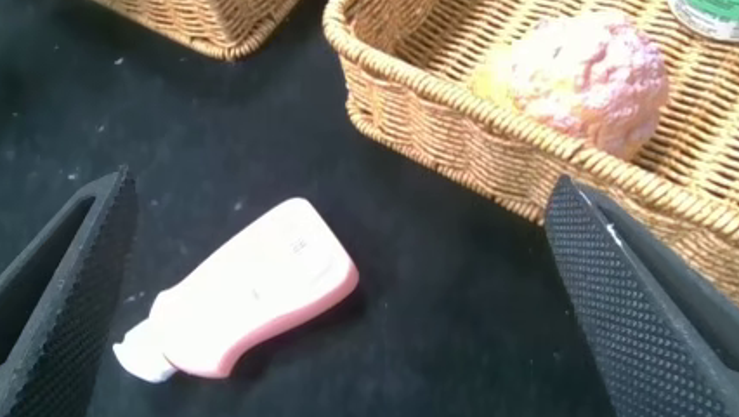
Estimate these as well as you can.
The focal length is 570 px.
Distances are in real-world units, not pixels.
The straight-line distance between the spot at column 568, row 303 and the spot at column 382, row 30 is 16.4 cm.
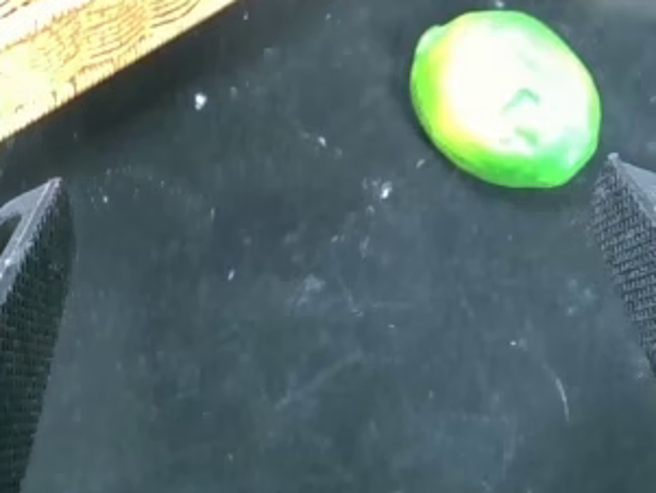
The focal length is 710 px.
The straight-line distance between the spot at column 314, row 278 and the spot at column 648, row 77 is 20.2 cm.
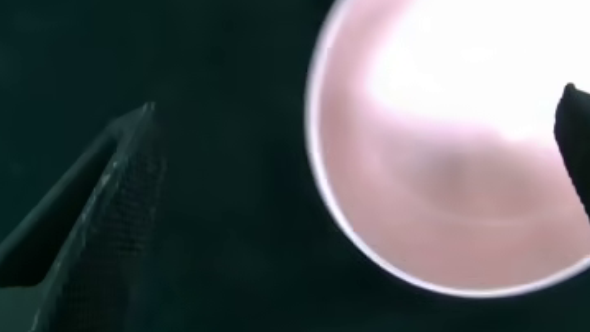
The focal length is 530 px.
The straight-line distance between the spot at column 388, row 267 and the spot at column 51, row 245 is 13.8 cm.
